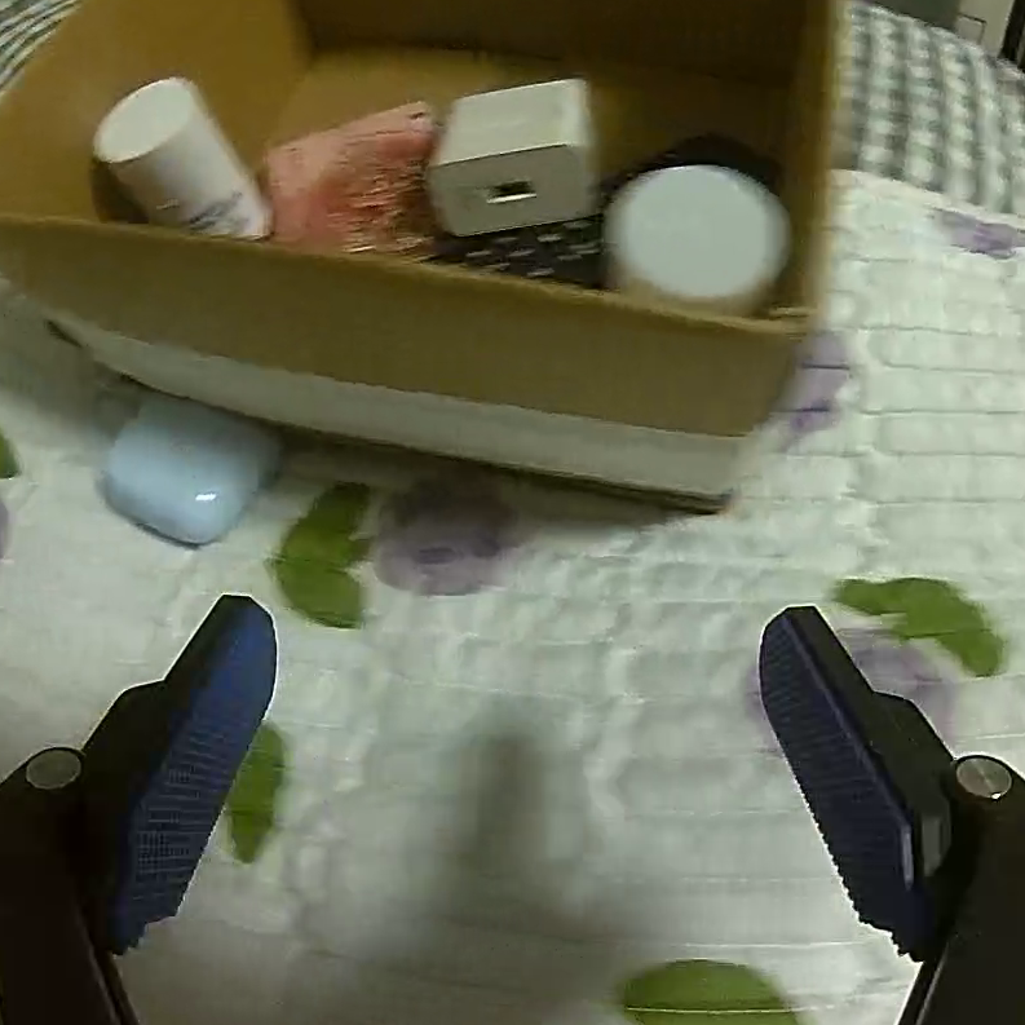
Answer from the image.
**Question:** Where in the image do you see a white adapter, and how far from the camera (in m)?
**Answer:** [515, 153], 0.233 m

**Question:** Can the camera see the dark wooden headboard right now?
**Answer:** No.

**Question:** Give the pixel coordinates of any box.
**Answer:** [392, 305]

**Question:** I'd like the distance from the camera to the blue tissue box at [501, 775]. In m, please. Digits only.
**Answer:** Not in the image.

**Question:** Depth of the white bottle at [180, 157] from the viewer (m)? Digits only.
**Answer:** 0.219

